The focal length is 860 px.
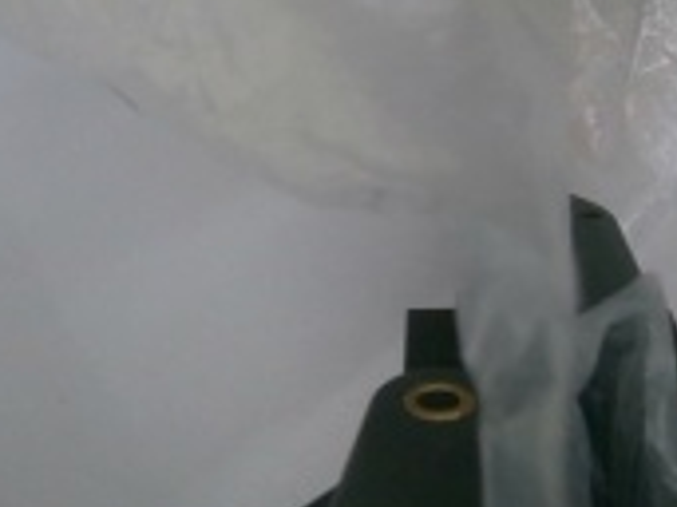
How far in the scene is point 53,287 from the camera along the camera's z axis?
23.0cm

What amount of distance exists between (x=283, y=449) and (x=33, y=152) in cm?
11.0

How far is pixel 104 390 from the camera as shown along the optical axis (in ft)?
0.71

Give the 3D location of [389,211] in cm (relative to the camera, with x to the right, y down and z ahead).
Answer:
(1.6, -1.2, 25.3)

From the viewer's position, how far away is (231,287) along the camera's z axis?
0.23 meters

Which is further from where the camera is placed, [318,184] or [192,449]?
[318,184]

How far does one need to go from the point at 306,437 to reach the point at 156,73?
11.9 cm

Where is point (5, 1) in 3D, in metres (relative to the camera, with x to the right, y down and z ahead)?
(-0.101, -0.078, 0.274)

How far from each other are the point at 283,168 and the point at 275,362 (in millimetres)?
61

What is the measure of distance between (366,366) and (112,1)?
5.39 inches

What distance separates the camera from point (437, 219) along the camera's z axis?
0.25m

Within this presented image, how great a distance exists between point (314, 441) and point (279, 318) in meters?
0.04

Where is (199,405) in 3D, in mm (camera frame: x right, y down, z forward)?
(-33, 37, 218)

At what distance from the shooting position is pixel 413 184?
0.25m

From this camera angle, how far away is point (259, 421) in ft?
0.71

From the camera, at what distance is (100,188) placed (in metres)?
0.25

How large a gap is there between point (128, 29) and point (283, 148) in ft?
0.20

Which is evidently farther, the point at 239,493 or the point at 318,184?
the point at 318,184

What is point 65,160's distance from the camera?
0.25 meters

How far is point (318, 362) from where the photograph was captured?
0.744ft
